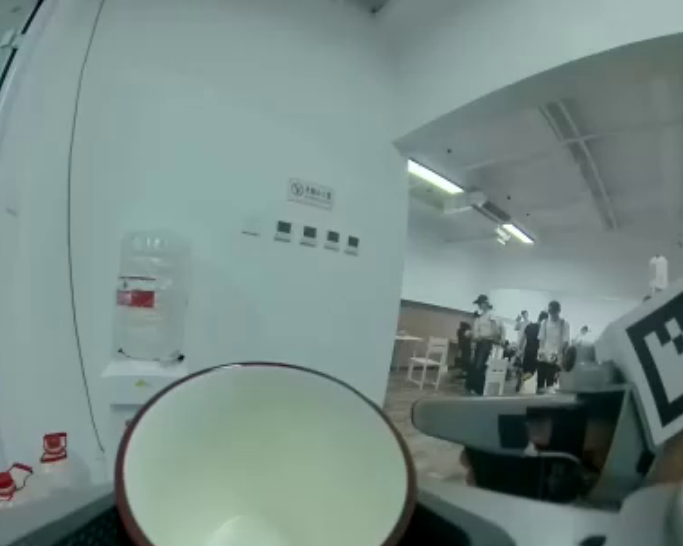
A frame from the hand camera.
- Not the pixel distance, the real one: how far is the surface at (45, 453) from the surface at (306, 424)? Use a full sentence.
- The vector from the surface at (45, 453) to the surface at (306, 424) has a length of 134.6 centimeters.
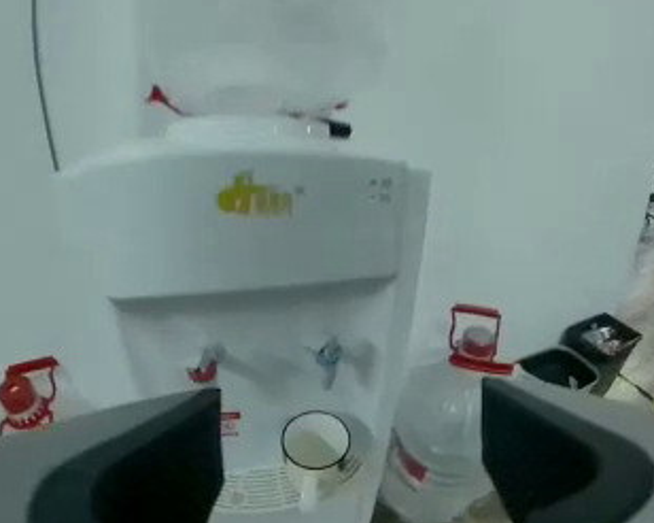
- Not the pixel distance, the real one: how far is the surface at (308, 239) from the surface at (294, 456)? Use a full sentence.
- The vector from the surface at (308, 239) to the surface at (294, 456) has a length of 27.5 centimeters.
